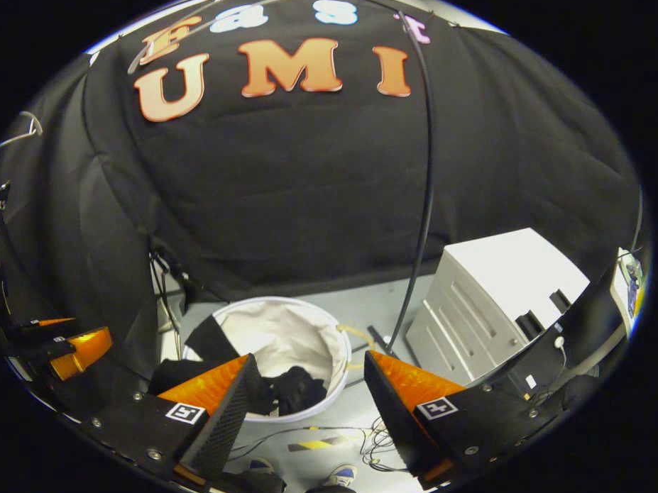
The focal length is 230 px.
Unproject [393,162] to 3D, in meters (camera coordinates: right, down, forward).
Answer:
(0.288, -0.415, 0.899)

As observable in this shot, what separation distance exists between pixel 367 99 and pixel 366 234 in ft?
2.316

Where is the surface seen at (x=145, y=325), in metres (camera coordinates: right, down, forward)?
(-0.961, 0.479, 0.835)

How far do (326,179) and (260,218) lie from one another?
33.5cm

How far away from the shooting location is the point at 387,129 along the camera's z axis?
0.807 m

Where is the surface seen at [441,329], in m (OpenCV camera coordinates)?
(0.385, 0.307, 0.645)

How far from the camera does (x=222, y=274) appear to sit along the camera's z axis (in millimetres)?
1033

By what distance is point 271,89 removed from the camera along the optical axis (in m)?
0.612

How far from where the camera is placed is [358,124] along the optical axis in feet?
2.534

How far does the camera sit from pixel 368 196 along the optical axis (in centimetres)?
97.2

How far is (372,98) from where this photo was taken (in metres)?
0.719

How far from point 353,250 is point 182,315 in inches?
41.51

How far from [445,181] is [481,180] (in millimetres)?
284

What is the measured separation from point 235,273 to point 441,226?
1159mm

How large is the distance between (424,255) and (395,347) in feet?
2.103

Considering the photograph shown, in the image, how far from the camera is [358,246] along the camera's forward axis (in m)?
1.130

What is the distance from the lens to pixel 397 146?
86.0 centimetres

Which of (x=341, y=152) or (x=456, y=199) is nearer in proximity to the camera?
(x=341, y=152)

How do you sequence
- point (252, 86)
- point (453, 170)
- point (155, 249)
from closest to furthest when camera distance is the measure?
point (252, 86), point (155, 249), point (453, 170)

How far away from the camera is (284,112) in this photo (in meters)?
0.685

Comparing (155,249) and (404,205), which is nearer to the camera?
(155,249)

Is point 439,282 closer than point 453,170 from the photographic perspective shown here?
Yes

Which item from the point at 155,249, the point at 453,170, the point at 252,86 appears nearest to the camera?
the point at 252,86
